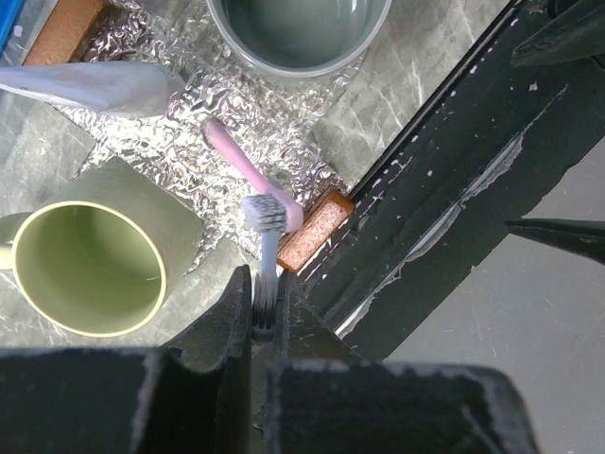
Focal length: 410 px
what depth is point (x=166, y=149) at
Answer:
0.239 m.
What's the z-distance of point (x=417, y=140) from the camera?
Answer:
0.309 m.
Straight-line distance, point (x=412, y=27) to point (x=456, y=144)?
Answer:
0.089 m.
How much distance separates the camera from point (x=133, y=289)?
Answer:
0.303 m.
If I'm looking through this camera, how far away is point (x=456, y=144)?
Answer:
0.311 m.
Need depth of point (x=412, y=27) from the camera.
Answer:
0.282 m.
